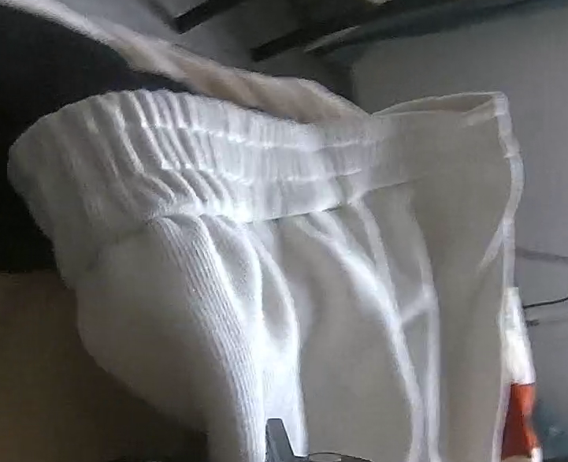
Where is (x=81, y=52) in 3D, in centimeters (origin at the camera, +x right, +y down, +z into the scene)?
(-6.7, -6.1, 18.4)

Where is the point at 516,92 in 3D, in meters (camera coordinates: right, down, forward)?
(0.728, -0.442, 1.714)

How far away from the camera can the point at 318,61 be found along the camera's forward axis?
1.935 metres

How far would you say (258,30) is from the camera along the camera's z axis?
169.3 centimetres

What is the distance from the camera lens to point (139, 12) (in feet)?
4.164

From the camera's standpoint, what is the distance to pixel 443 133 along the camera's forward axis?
1.196 ft

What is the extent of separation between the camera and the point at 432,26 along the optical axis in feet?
5.867

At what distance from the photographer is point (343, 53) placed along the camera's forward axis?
195.0cm

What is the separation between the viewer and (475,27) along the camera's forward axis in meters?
1.767

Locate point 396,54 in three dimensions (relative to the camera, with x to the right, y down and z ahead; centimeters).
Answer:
(37.9, -59.0, 188.8)

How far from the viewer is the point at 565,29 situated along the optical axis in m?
1.639

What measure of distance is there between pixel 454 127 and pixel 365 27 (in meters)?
1.556

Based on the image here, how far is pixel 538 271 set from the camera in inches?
59.88
